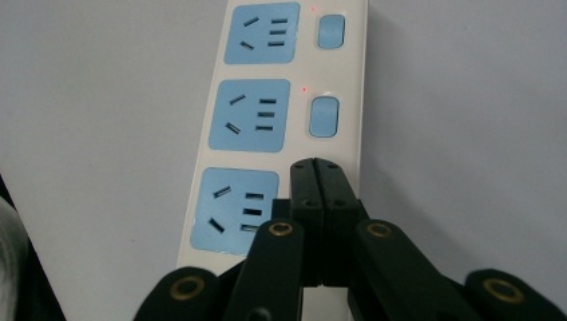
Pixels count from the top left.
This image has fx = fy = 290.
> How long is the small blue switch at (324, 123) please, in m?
0.017 metres
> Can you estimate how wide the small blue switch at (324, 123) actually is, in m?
0.011 metres
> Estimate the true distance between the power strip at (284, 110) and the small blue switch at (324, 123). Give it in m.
0.018 metres
